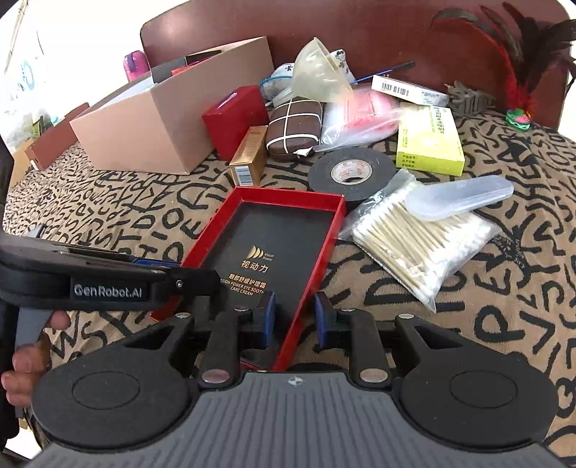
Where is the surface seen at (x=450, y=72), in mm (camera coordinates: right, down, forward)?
(238, -246, 309)

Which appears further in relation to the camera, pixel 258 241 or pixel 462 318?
pixel 258 241

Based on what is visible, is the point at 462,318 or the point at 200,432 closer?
the point at 200,432

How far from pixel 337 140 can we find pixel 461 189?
0.142 m

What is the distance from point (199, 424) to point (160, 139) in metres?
0.312

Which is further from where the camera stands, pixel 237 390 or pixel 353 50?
pixel 353 50

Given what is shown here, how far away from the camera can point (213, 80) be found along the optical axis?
301mm

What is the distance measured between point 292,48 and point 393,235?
1.285 ft

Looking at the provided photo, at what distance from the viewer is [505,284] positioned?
14.4 cm

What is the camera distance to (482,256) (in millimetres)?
163

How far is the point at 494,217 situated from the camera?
18.2 centimetres

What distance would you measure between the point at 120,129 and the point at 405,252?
1.205 feet

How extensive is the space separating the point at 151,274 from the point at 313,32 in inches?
17.02

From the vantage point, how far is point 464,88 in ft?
0.970

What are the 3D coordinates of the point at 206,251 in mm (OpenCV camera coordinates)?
(-64, 14, 187)

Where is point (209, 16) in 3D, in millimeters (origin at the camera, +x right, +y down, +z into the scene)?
(-166, -419, 377)

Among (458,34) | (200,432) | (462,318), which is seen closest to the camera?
(200,432)

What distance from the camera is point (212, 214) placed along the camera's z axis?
0.813 ft

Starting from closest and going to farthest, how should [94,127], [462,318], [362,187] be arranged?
[462,318], [362,187], [94,127]

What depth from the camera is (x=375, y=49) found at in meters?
0.335

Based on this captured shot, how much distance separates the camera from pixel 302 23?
0.344 m

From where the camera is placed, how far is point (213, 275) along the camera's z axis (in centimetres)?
15.7

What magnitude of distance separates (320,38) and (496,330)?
0.450 m
